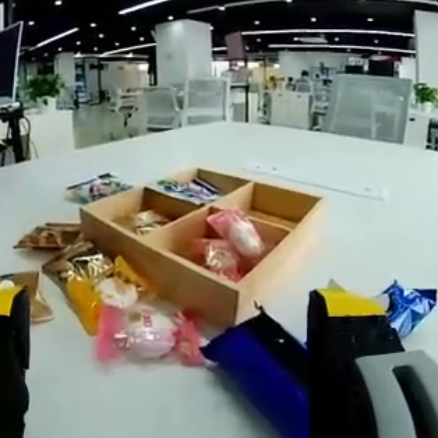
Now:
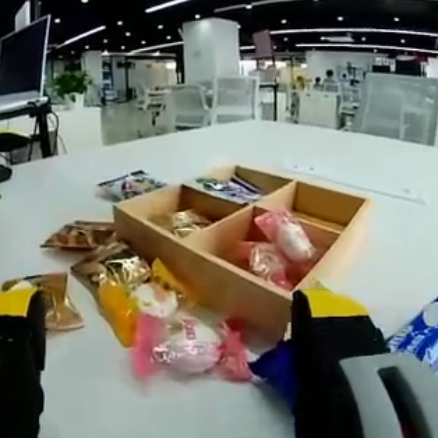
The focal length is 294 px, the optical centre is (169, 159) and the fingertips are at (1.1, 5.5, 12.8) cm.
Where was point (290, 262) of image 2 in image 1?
[242, 258]
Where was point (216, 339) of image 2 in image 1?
[172, 327]
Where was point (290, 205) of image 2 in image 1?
[247, 204]
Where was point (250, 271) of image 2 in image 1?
[204, 266]
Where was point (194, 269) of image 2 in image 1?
[153, 265]
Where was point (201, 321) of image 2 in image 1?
[158, 311]
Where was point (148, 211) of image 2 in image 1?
[112, 212]
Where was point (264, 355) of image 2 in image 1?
[214, 340]
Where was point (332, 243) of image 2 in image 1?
[282, 239]
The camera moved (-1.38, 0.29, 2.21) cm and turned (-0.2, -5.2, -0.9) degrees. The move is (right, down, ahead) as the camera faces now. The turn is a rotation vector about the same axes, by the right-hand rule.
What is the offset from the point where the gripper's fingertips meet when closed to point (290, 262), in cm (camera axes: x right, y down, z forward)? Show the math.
Same point in image 1: (242, 258)
Lens distortion: too large to triangulate
Depth ≈ 20.7 cm
Right of the camera ≈ 9.6 cm
Down from the camera ≈ 8.1 cm
Offset = (right, down, depth) - fingertips = (9.6, 8.1, 20.7) - (1.1, 5.5, 12.8) = (8.5, 2.6, 7.9) cm
Is that point where the fingertips would close? no
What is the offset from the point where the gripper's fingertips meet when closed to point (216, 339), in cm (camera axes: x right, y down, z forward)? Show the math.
Same point in image 1: (172, 327)
Lens distortion: too large to triangulate
Depth ≈ 15.9 cm
Right of the camera ≈ 3.0 cm
Down from the camera ≈ 11.4 cm
Offset = (right, down, depth) - fingertips = (3.0, 11.4, 15.9) - (1.1, 5.5, 12.8) = (1.9, 5.9, 3.1) cm
Is that point where the fingertips would close? no
